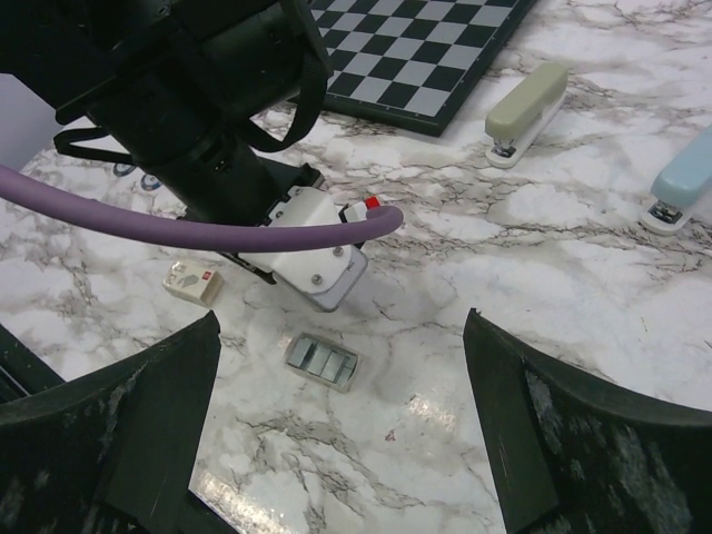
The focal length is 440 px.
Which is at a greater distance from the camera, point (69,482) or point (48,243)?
point (48,243)
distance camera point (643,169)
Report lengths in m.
0.358m
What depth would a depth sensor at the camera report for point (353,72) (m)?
0.502m
